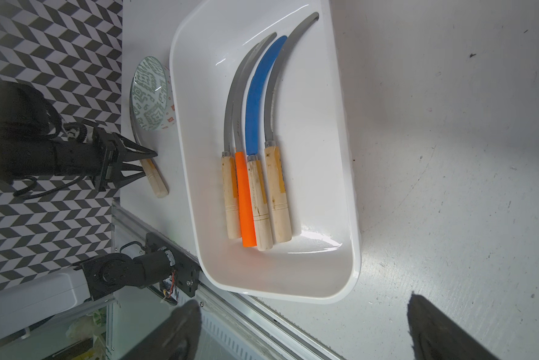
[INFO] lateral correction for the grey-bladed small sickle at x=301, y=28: right
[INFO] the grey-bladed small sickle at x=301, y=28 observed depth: 25.9 cm
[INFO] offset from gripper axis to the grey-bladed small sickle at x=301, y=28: right: 1.4 cm / up: 14.2 cm
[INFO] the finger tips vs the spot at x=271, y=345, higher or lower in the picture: higher
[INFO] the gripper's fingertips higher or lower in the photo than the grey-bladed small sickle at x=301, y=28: lower
